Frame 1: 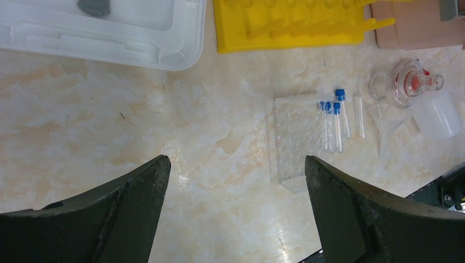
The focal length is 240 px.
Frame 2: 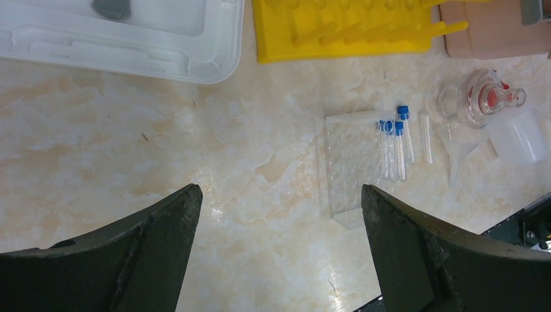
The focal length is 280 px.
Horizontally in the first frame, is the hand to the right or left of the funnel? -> Left.
